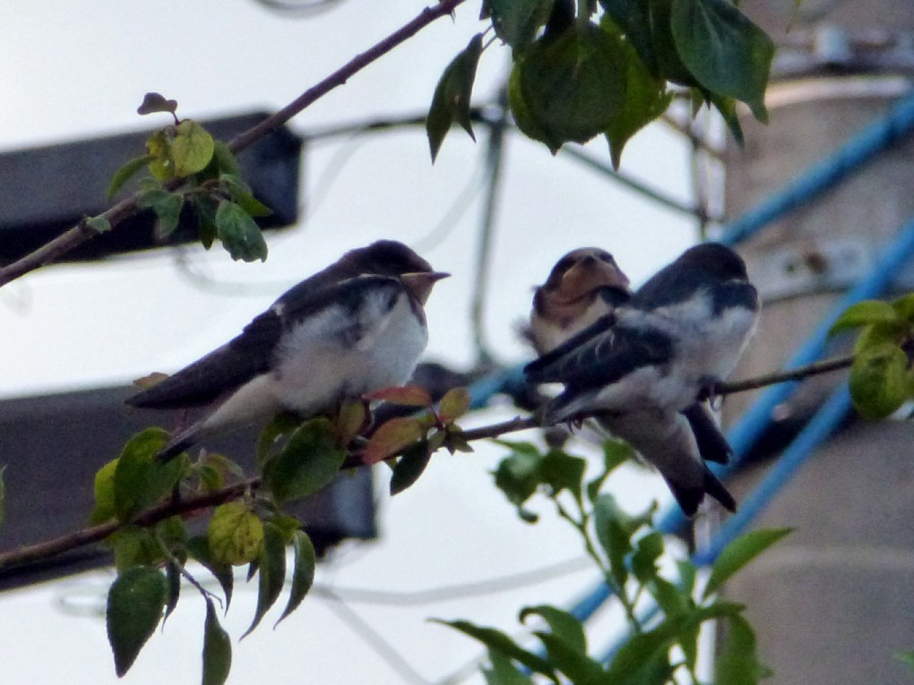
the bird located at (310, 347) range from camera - 42 inches
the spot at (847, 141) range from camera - 58 inches
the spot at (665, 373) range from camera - 45 inches
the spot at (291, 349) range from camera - 41 inches
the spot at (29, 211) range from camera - 45 inches
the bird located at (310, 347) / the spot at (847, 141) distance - 21 inches
